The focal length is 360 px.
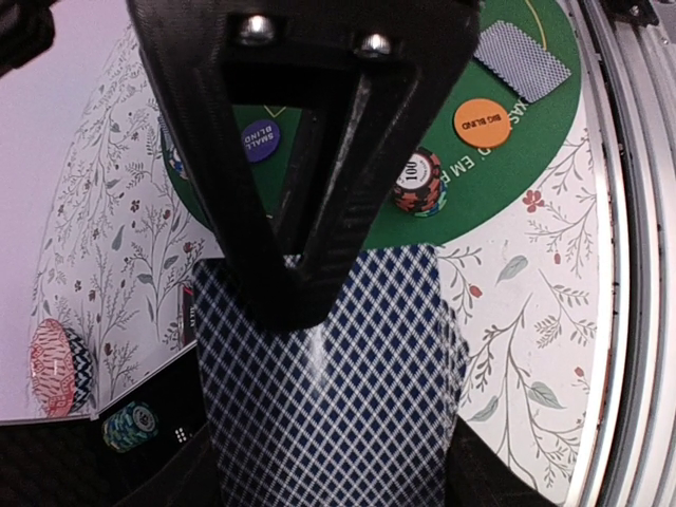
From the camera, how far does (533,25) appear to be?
0.279 meters

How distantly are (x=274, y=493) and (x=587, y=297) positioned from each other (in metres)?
0.255

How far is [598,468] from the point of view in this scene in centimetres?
20.0

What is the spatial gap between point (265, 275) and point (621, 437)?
31.2cm

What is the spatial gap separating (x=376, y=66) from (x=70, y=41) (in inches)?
26.02

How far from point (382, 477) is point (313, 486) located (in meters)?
0.017

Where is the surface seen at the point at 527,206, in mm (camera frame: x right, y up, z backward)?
(150, 33, -252)

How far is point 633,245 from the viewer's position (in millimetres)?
232

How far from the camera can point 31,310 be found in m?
0.424

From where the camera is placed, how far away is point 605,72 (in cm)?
26.5

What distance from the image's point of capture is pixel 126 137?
0.419 metres

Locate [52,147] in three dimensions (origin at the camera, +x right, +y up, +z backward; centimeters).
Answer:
(-45.7, 16.3, -44.3)

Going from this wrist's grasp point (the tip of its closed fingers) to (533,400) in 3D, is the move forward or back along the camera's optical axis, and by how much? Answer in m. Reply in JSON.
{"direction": "forward", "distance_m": 0.126}

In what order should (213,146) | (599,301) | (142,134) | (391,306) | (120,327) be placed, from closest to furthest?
1. (213,146)
2. (391,306)
3. (599,301)
4. (120,327)
5. (142,134)

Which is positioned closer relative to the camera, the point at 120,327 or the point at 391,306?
the point at 391,306

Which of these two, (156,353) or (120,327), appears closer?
(156,353)

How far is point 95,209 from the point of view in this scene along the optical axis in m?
0.407

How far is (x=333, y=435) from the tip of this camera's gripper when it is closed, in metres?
0.019

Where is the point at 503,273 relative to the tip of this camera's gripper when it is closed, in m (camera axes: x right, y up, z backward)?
(0.125, 0.034, -0.154)

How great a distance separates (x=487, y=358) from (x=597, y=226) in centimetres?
13.5

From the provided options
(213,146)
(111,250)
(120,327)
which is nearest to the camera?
(213,146)

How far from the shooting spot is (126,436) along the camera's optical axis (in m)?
0.270

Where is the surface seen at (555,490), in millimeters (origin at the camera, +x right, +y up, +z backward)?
(167, -184, -196)

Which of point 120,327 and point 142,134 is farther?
point 142,134

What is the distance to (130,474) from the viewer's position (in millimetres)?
273

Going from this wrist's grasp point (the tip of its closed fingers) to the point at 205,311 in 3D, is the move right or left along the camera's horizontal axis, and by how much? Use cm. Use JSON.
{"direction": "left", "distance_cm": 3.1}
